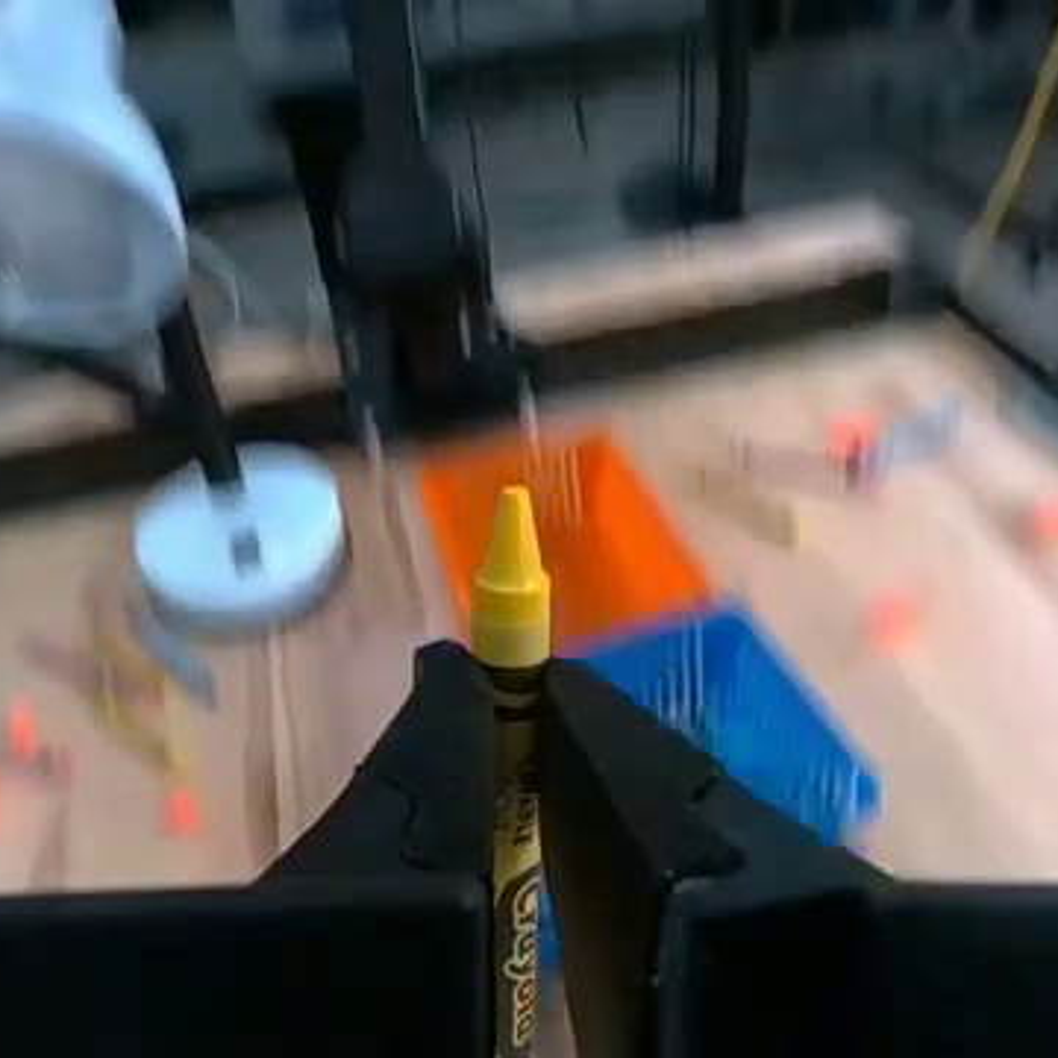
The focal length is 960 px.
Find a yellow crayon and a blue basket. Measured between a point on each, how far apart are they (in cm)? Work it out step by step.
Yellow crayon: at (512, 606), depth ≈ 9.8 cm
Blue basket: at (700, 671), depth ≈ 43.9 cm
Offset in the image plane ≈ 12.6 cm
Depth offset = 43.9 - 9.8 = 34.1 cm
Total distance = √(offset in the image plane² + depth offset²) = √(12.6² + 34.1²) = 36.4 cm
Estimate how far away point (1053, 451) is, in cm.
56.0
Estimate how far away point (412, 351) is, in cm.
62.5
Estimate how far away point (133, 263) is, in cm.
43.1
